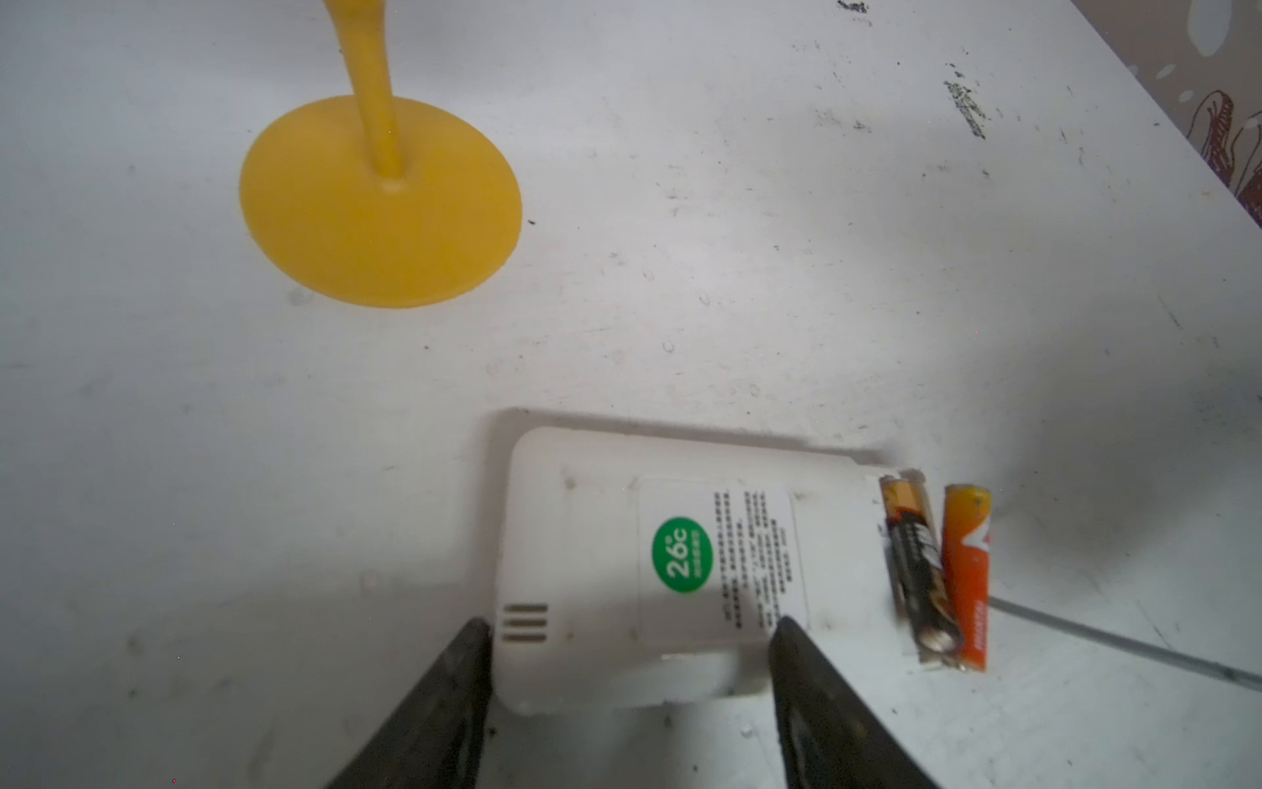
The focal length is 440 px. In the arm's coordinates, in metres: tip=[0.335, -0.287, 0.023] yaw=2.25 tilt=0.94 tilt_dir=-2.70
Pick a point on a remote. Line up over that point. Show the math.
Remote: pixel (587, 492)
Spot straight below the gripper: (624, 640)
Error right in the picture ≈ -0.010 m
Error up in the picture ≈ 0.027 m
Picture right, in the arm's axes = (cos(yaw), sin(yaw)) = (cos(2.25), sin(2.25)) = (-0.628, 0.778)
Picture up, in the arm's axes = (-sin(yaw), cos(yaw)) = (-0.778, -0.628)
Move = error right × picture right + error up × picture up = -0.010 × (-0.628, 0.778) + 0.027 × (-0.778, -0.628) = (-0.015, -0.025) m
Goal = tip + move = (0.335, -0.287) + (-0.015, -0.025) = (0.320, -0.312) m
Length of the move = √((-0.015)² + (-0.025)²) = 0.029 m
Lined up before the move (within 0.02 m)? 0.029 ≥ 0.02, so no
